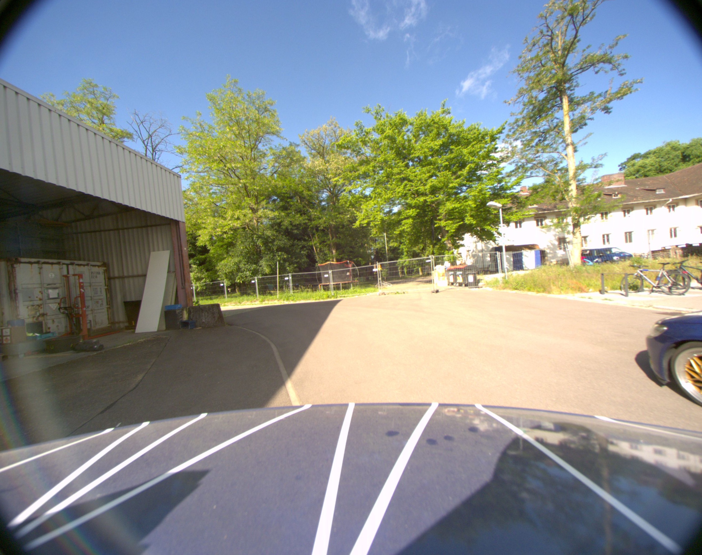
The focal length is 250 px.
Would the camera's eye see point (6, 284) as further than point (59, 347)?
Yes

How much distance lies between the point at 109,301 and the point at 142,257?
2105 millimetres

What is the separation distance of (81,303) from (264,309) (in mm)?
7994

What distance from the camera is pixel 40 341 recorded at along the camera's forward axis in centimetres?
635

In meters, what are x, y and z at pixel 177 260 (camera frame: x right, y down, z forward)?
(-6.41, -0.74, 9.04)

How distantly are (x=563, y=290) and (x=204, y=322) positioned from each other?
1333cm

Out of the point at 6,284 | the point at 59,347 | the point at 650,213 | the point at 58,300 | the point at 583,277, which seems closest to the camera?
the point at 59,347

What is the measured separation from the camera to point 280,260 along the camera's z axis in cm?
2022

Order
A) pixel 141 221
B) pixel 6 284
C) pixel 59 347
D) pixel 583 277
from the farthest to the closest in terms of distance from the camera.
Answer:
pixel 583 277
pixel 141 221
pixel 6 284
pixel 59 347

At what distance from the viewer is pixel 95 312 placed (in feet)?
28.4

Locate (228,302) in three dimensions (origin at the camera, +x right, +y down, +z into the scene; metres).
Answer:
(-10.30, 1.87, 20.44)

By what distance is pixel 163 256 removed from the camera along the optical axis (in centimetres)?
917

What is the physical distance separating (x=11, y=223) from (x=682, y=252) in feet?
97.6

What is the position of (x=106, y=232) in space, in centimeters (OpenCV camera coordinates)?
(-923, -178, 926)

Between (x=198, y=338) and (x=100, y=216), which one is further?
(x=100, y=216)

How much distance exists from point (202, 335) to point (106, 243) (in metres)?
5.51

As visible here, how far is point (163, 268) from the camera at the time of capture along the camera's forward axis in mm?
9076

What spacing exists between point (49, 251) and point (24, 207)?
93.4 inches

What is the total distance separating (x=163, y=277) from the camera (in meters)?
8.97

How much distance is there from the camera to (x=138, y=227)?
9.25 m

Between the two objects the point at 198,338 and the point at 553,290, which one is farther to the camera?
the point at 553,290

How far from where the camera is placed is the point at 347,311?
1067cm

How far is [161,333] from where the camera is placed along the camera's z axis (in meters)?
8.36
